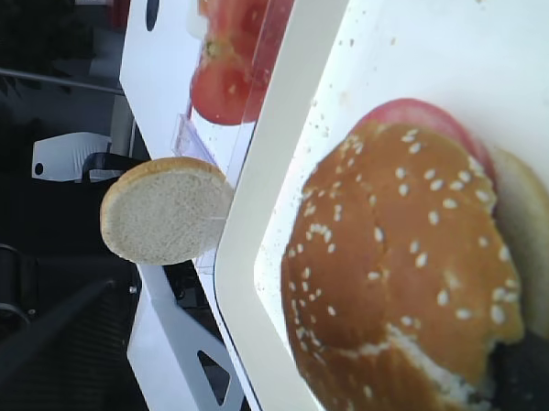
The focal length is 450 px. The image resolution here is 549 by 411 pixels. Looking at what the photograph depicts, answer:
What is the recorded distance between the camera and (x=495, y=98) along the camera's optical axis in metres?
0.145

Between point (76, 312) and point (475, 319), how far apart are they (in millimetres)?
82

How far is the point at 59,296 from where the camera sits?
1.343ft

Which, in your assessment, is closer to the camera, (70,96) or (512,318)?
(512,318)

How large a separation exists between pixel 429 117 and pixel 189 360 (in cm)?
36.3

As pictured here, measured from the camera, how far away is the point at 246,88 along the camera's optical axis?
0.824 feet

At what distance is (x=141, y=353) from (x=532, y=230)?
0.408 m

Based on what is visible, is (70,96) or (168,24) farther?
(70,96)

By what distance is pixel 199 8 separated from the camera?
0.774ft

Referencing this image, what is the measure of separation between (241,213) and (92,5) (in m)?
1.575

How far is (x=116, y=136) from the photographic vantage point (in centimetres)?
194.9

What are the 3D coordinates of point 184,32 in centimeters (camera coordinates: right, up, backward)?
(-8.8, 16.9, -43.5)

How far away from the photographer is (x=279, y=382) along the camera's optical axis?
0.234m

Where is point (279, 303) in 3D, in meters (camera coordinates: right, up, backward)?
(0.003, -0.056, -0.260)

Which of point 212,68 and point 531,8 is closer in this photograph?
point 531,8

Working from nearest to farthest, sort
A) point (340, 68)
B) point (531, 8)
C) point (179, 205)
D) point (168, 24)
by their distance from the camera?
point (531, 8), point (340, 68), point (179, 205), point (168, 24)

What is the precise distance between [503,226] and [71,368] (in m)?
0.116

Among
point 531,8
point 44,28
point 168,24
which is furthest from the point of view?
point 44,28

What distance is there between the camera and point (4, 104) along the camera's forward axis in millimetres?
2868

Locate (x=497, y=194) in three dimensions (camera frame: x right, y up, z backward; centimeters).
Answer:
(6.4, 0.3, -13.0)

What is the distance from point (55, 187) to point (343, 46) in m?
1.727

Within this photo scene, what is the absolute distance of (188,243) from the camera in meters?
0.310

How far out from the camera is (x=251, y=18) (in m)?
0.235
